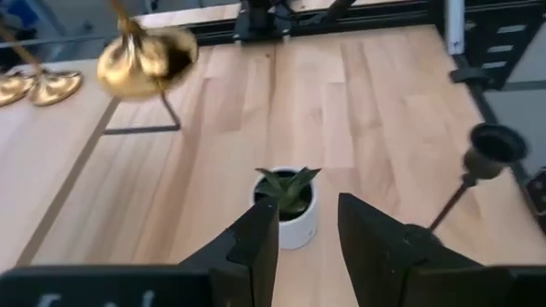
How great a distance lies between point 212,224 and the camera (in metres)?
0.399

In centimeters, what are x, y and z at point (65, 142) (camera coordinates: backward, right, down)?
(-32.3, -22.3, -1.2)

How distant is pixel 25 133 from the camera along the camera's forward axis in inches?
13.51

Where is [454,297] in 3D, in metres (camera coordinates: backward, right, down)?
(-0.044, 0.028, 0.022)

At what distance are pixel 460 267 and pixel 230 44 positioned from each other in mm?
679

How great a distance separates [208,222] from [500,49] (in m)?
0.706

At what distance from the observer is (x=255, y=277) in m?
0.064

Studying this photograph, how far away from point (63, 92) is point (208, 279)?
42.7cm

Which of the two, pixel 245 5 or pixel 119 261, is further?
pixel 245 5

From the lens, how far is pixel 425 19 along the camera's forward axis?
0.607 metres

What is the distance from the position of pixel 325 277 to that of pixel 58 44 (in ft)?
10.064

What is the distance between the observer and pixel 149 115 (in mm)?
558

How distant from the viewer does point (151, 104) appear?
1.887 ft

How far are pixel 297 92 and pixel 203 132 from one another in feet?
0.592

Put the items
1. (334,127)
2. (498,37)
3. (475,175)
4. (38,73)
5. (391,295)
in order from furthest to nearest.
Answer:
(498,37), (334,127), (38,73), (475,175), (391,295)

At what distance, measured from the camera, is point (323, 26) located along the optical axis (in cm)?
63.2

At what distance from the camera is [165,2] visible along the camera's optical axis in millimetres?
2755

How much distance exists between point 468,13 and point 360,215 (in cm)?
69.2

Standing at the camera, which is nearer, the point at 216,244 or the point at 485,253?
the point at 216,244

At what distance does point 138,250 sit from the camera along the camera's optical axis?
39.2 cm

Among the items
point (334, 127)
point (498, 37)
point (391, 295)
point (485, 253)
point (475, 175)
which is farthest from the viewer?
point (498, 37)

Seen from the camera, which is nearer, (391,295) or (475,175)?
(391,295)

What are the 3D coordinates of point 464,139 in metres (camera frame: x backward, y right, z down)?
(-0.424, 0.281, -0.020)
